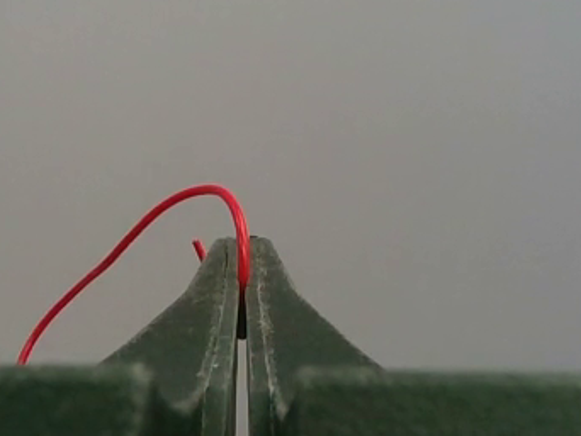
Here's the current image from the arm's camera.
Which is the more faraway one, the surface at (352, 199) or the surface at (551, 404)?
surface at (352, 199)

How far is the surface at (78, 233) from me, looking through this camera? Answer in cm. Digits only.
56.9

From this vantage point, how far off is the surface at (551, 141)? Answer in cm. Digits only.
48.2

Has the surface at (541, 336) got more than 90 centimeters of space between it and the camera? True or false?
False.

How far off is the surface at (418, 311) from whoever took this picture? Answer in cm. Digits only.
55.0

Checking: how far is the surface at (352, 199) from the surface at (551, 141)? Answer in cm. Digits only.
14.8

